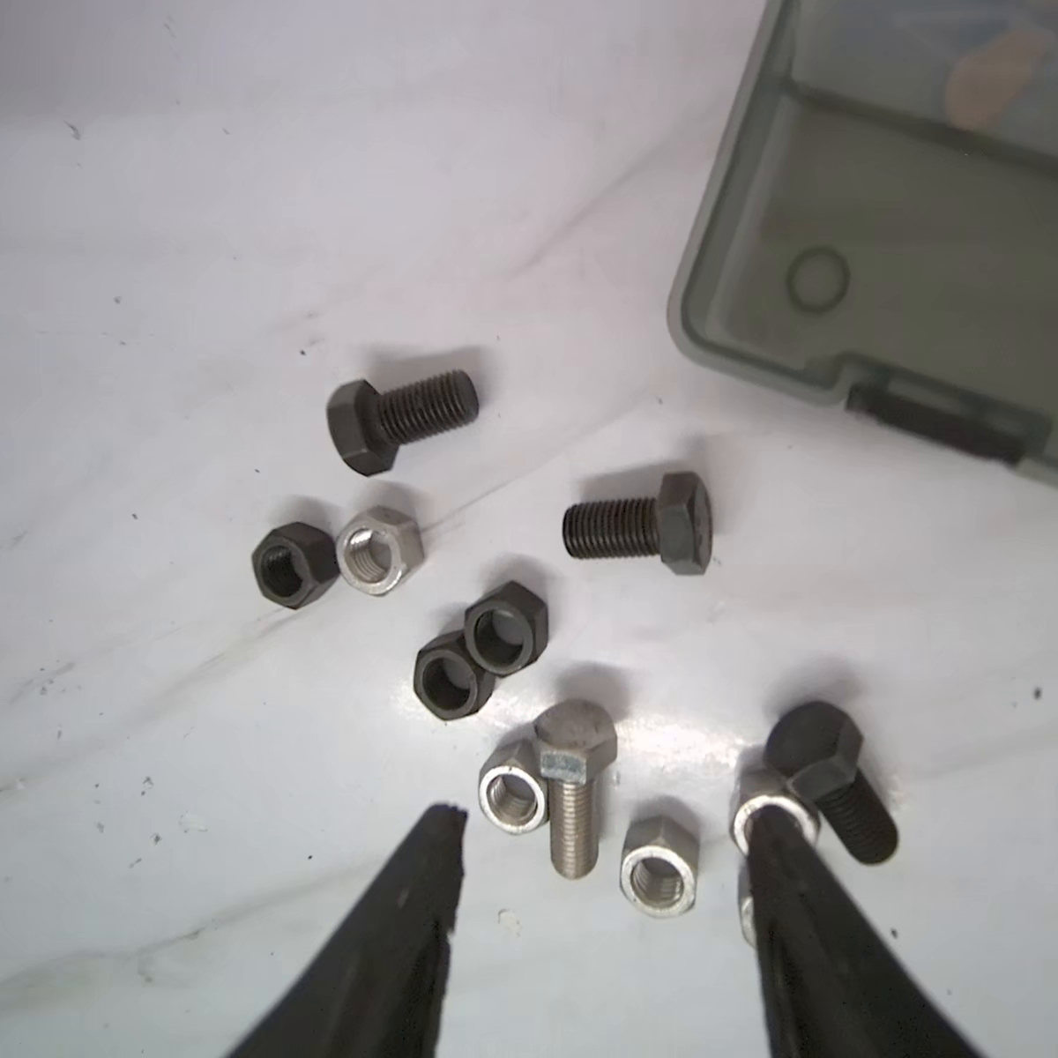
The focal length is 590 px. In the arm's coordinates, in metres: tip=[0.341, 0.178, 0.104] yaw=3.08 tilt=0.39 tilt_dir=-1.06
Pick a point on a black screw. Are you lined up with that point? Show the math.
Black screw: pixel (811, 751)
Spot straight below the gripper: (671, 647)
Offset right in the picture ~ 0.039 m
Offset up in the picture ~ -0.017 m
Picture right, in the arm's axes = (cos(yaw), sin(yaw)) = (cos(3.08), sin(3.08)) = (-0.998, 0.062)
Picture up, in the arm's axes = (-sin(yaw), cos(yaw)) = (-0.062, -0.998)
Move = offset right * picture right + offset up * picture up = 0.039 * (-0.998, 0.062) + (-0.017) * (-0.062, -0.998) = (-0.038, 0.019) m
New position = tip + move = (0.341, 0.178) + (-0.038, 0.019) = (0.303, 0.197) m
Distance to move = sqrt((-0.038)**2 + 0.019**2) = 0.042 m
Lined up (within 0.02 m)? 0.042 >= 0.02, so no
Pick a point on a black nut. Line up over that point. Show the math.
Black nut: pixel (294, 560)
Spot straight below the gripper: (671, 647)
Offset right in the picture ~ -0.129 m
Offset up in the picture ~ 0.019 m
Picture right, in the arm's axes = (cos(yaw), sin(yaw)) = (cos(3.08), sin(3.08)) = (-0.998, 0.062)
Picture up, in the arm's axes = (-sin(yaw), cos(yaw)) = (-0.062, -0.998)
Move = offset right * picture right + offset up * picture up = -0.129 * (-0.998, 0.062) + 0.019 * (-0.062, -0.998) = (0.128, -0.027) m
New position = tip + move = (0.341, 0.178) + (0.128, -0.027) = (0.469, 0.151) m
Distance to move = sqrt(0.128**2 + (-0.027)**2) = 0.131 m
Lined up to begin with (within 0.02 m)? 0.131 >= 0.02, so no
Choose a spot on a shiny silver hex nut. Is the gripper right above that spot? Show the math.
Shiny silver hex nut: pixel (511, 784)
Spot straight below the gripper: (671, 647)
Offset right in the picture ~ -0.052 m
Offset up in the picture ~ -0.048 m
Picture right, in the arm's axes = (cos(yaw), sin(yaw)) = (cos(3.08), sin(3.08)) = (-0.998, 0.062)
Picture up, in the arm's axes = (-sin(yaw), cos(yaw)) = (-0.062, -0.998)
Move = offset right * picture right + offset up * picture up = -0.052 * (-0.998, 0.062) + (-0.048) * (-0.062, -0.998) = (0.055, 0.045) m
New position = tip + move = (0.341, 0.178) + (0.055, 0.045) = (0.396, 0.223) m
Distance to move = sqrt(0.055**2 + 0.045**2) = 0.071 m
Lined up (within 0.02 m)? 0.071 >= 0.02, so no
